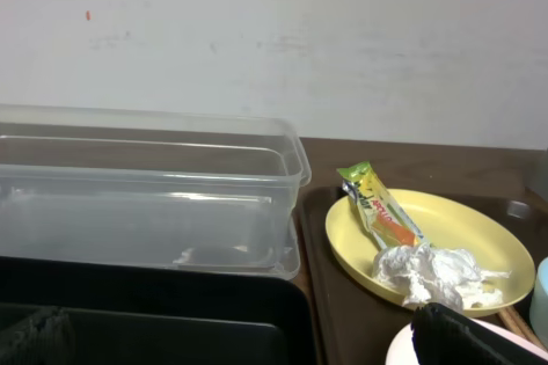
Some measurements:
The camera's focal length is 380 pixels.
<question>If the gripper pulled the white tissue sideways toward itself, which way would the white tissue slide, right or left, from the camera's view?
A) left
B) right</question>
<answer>A</answer>
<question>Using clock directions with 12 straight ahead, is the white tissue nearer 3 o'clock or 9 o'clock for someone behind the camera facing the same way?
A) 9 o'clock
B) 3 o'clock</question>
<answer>B</answer>
